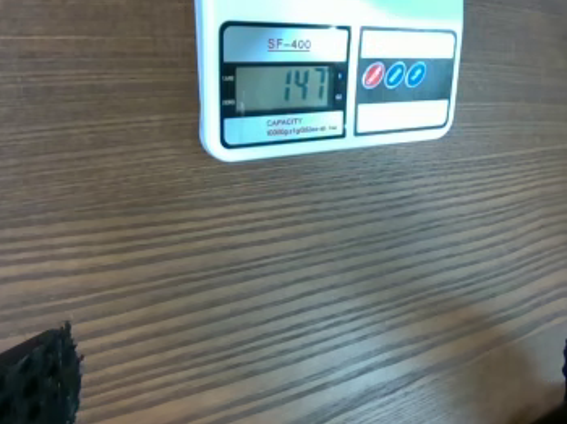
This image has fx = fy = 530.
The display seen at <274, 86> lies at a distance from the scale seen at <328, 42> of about 35 mm.
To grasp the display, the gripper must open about 19 mm.
